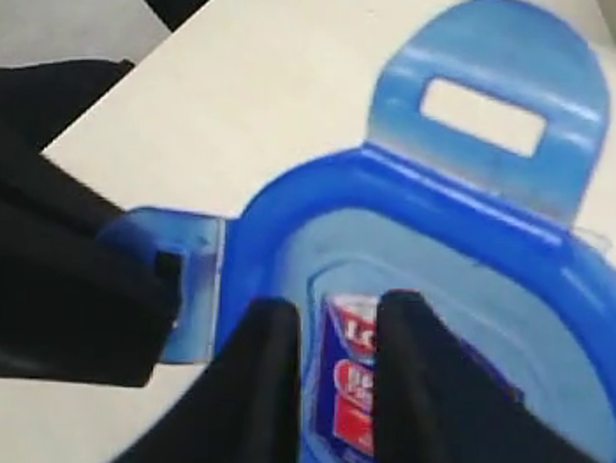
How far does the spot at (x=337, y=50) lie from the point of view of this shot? Approx. 51.6 cm
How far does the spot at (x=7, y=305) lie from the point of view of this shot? Approx. 15.1 cm
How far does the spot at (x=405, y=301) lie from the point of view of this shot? Approx. 11.4 cm
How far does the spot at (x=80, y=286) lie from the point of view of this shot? Approx. 15.0 cm
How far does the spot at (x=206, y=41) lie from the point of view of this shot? Approx. 57.9 cm
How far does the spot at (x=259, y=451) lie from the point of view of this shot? Approx. 7.8 cm
